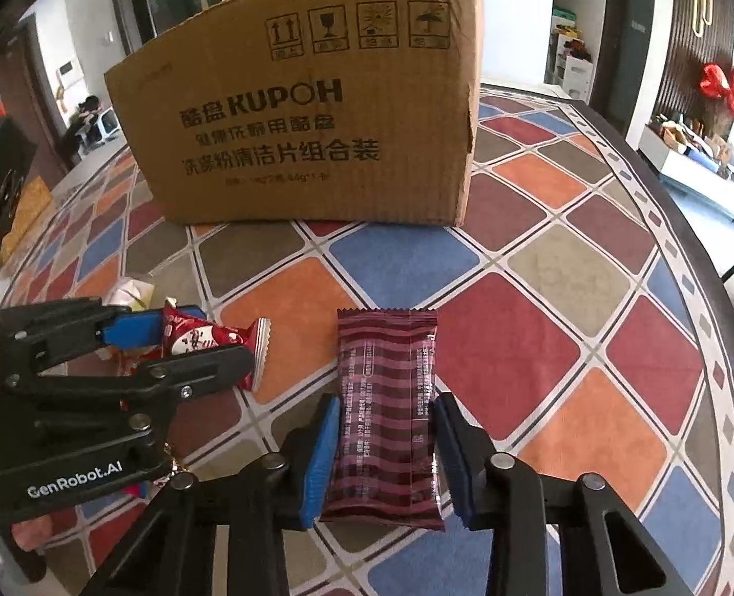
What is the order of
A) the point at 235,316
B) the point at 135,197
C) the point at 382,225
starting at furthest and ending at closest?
the point at 135,197, the point at 382,225, the point at 235,316

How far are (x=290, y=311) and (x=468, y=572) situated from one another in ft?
0.49

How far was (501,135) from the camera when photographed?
27.4 centimetres

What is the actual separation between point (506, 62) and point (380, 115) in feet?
4.36

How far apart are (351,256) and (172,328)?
4.15 inches

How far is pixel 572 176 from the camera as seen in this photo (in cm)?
22.3

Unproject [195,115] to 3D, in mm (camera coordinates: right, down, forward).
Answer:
(-100, -107, 142)

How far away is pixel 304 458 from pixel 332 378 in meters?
0.06

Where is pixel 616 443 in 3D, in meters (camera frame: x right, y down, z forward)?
(0.113, 0.065, 0.098)

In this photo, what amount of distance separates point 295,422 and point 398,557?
7.1 centimetres

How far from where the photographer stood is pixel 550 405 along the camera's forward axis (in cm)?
11.6

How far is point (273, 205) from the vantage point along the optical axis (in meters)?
0.20

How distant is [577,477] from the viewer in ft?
0.31

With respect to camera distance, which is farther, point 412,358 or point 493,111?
point 493,111

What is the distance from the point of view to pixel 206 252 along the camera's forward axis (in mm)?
204

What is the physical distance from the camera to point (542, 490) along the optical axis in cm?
6.0

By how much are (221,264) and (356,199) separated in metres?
0.10

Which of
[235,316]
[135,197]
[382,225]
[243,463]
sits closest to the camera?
[243,463]

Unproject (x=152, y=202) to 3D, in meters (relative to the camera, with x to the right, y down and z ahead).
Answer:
(-0.234, -0.107, 0.276)

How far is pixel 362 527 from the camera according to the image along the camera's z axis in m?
0.10

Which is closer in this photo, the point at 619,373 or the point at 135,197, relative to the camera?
the point at 619,373

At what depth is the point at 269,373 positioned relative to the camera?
0.468 feet
